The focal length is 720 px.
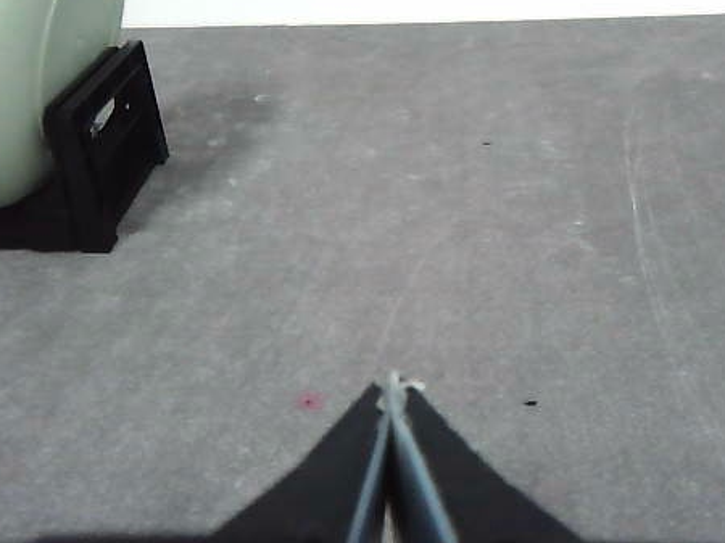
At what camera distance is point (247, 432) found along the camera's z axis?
28.4 cm

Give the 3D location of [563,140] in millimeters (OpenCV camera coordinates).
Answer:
(135, -88, 482)

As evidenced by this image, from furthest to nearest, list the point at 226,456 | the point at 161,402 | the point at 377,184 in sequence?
the point at 377,184
the point at 161,402
the point at 226,456

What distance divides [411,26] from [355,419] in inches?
25.97

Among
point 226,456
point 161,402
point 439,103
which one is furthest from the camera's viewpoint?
point 439,103

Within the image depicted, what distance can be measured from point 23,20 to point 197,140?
0.636 feet

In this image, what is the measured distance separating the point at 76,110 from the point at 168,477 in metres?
0.19

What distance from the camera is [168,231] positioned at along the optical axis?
0.41 m

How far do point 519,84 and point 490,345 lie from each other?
31.9 cm

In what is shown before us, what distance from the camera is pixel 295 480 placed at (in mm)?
92

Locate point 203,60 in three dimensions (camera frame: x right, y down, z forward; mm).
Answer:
(-140, -187, 650)

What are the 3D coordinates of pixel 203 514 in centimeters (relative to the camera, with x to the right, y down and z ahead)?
(-5.4, 8.3, 25.5)

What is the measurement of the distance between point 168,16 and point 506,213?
0.48 meters

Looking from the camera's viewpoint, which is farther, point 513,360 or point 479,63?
point 479,63

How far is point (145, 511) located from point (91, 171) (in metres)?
0.19

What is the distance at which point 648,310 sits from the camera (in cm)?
33.0

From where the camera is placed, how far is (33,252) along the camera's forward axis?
1.315ft

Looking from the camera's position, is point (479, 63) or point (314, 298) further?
point (479, 63)

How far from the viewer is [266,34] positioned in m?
0.71

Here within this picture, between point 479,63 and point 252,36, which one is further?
point 252,36

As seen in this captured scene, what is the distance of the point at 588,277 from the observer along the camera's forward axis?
0.35m

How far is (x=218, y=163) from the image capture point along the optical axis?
480mm

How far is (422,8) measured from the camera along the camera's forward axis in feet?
2.34
